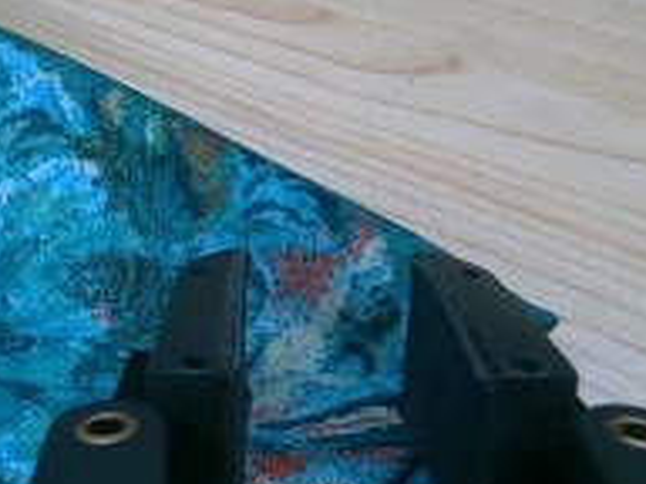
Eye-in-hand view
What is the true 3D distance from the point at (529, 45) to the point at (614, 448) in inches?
~5 in
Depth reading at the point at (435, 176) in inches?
~6 in
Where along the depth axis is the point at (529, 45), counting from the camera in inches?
~7 in
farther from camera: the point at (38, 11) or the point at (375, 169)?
the point at (38, 11)
